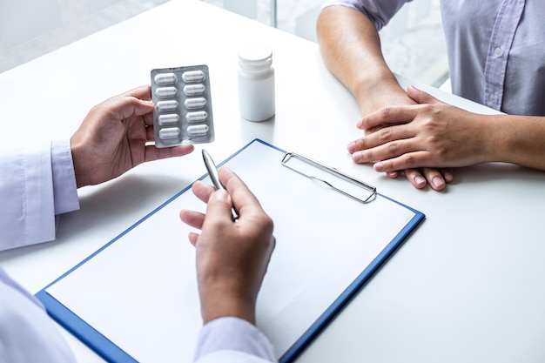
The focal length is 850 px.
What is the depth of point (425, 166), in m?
0.948
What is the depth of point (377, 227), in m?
0.885
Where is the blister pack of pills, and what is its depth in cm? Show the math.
Location: (182, 105)
Opposite edges: (180, 67), (184, 144)
Span in the image = √((184 − 180)² + (144 − 67)²) = 77 px
Physical span ≈ 8.4 cm
Depth = focal length × physical span ÷ span in the image = 850 × 8.4 ÷ 77 = 92.7 cm
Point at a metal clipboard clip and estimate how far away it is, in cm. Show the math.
Location: (333, 171)
Opposite edges: (283, 157), (374, 197)
Span in the image = √((374 − 283)² + (197 − 157)²) = 99 px
Physical span ≈ 11.1 cm
Depth = focal length × physical span ÷ span in the image = 850 × 11.1 ÷ 99 = 95.3 cm
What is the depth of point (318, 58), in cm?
114.6
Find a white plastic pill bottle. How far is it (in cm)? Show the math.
Location: (256, 83)
Opposite edges: (255, 44), (257, 120)
Span in the image = √((257 − 255)² + (120 − 44)²) = 76 px
Physical span ≈ 8.9 cm
Depth = focal length × physical span ÷ span in the image = 850 × 8.9 ÷ 76 = 99.5 cm
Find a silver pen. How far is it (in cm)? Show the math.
Location: (216, 178)
Opposite edges: (203, 149), (236, 219)
Span in the image = √((236 − 203)² + (219 − 149)²) = 77 px
Physical span ≈ 7.9 cm
Depth = focal length × physical span ÷ span in the image = 850 × 7.9 ÷ 77 = 87.2 cm
